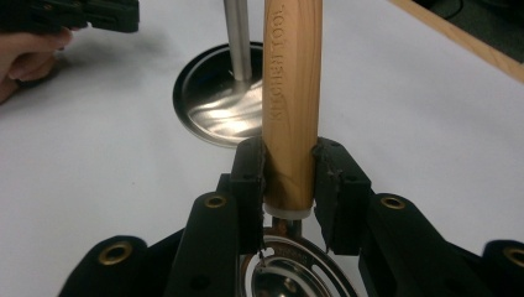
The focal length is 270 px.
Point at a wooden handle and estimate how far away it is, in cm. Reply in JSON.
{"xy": [293, 15], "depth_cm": 9.1}
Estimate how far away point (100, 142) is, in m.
0.251
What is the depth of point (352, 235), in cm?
7.8
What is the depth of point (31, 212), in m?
0.218
